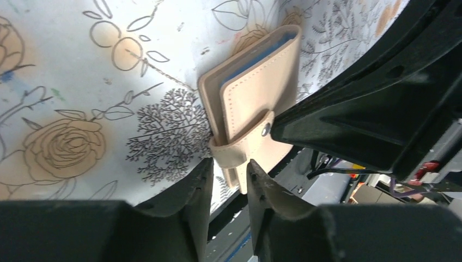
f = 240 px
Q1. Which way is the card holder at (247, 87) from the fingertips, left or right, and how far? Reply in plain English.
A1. The lateral offset of the card holder from the gripper fingertips is 10 mm to the right.

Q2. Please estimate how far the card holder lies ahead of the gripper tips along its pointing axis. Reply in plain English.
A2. The gripper's remaining advance to be level with the card holder is 17 mm.

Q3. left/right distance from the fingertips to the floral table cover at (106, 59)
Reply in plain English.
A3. The side-to-side move that centers the gripper on the floral table cover is 44 mm to the left.

